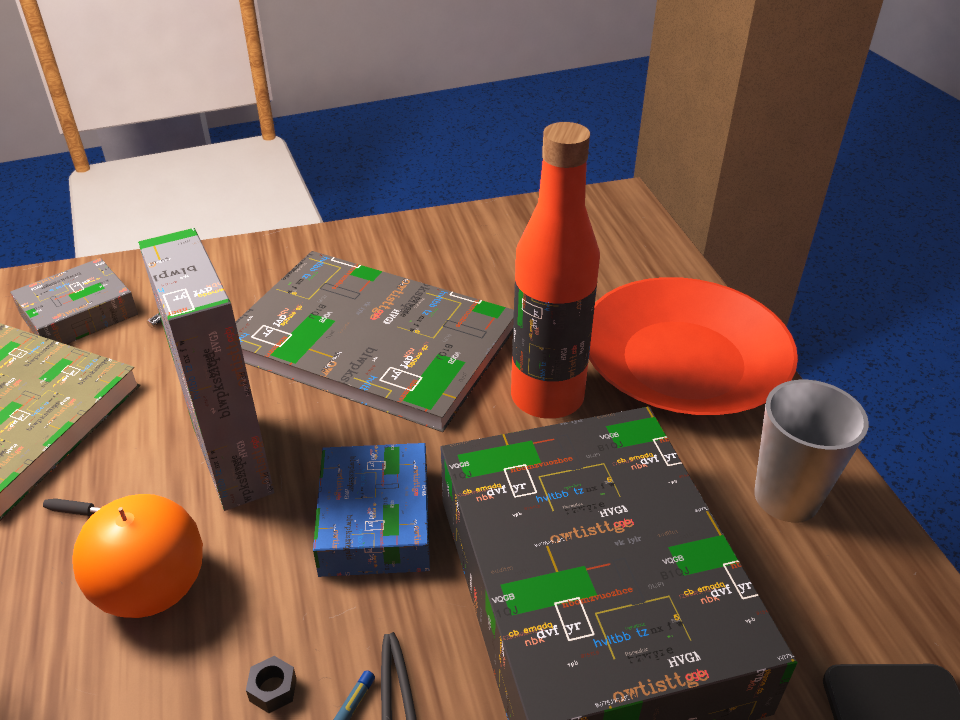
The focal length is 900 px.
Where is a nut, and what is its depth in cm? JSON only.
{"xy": [266, 673], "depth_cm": 53.7}
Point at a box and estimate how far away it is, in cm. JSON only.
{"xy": [75, 302], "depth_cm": 77.6}
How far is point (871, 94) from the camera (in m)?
3.14
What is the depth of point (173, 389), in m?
0.73
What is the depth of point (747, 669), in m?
0.48
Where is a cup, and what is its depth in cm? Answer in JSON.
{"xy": [798, 463], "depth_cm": 58.5}
